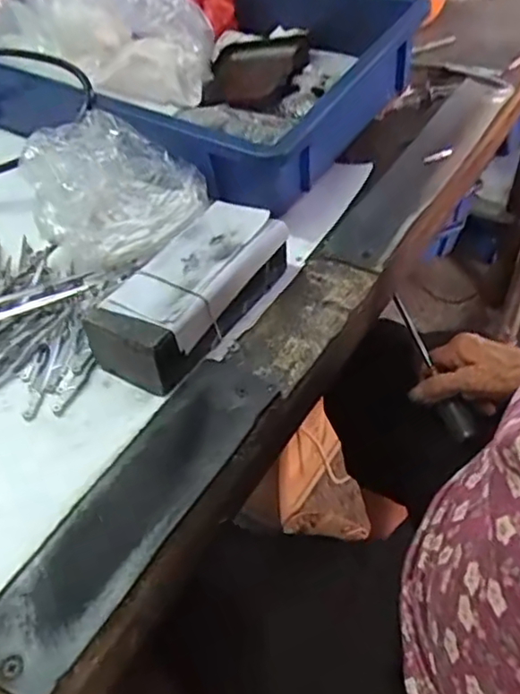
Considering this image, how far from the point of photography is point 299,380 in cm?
41.5

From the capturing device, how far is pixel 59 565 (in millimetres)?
316

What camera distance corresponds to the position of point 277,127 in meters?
0.601

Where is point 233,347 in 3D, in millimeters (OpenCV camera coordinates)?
(-18, 1, 439)

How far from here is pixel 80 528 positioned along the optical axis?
0.329m

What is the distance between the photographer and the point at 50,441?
39.2 cm

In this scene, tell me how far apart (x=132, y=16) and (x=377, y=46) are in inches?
8.88

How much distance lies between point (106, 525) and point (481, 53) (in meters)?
0.774

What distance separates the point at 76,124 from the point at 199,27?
179mm

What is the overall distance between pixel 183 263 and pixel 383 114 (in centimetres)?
32.2

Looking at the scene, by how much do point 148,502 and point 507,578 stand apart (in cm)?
18.5

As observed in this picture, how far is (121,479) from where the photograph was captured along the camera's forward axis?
352 mm

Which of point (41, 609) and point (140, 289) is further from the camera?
point (140, 289)

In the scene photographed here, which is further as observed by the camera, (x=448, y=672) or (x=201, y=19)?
(x=201, y=19)

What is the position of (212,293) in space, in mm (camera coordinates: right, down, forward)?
(-31, -34, 414)

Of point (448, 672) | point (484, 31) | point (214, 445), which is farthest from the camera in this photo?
point (484, 31)

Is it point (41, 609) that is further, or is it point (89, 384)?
point (89, 384)

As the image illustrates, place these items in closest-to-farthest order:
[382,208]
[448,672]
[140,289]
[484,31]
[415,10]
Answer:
[448,672], [140,289], [382,208], [415,10], [484,31]

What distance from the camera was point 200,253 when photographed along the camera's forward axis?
441 millimetres

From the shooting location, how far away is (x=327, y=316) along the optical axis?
455mm

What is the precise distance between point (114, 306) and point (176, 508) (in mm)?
145

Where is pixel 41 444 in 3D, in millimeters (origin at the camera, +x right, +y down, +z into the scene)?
(-136, 61, 392)

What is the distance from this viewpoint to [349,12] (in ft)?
2.515
